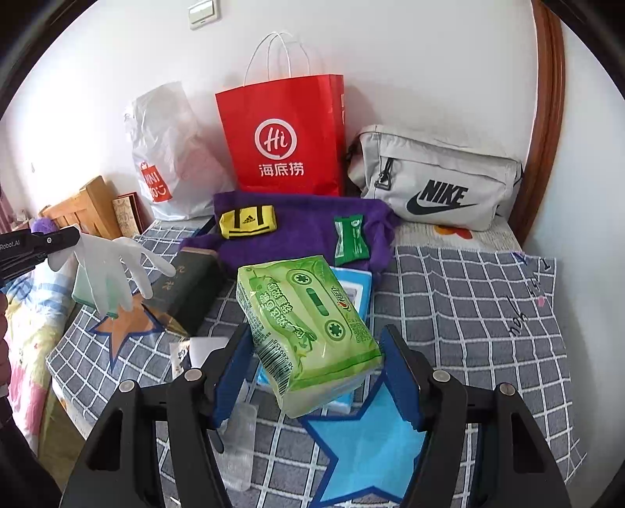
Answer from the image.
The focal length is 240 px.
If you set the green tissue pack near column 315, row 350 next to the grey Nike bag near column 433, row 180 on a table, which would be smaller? green tissue pack
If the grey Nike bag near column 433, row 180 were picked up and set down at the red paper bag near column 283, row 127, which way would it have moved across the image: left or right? left
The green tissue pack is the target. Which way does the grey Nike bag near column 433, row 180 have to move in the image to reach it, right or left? left
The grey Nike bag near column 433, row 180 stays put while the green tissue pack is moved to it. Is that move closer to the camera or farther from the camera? farther
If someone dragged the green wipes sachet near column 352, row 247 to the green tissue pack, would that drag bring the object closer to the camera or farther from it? closer
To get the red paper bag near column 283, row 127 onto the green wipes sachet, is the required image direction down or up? down
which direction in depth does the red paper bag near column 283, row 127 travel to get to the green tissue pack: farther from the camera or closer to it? closer
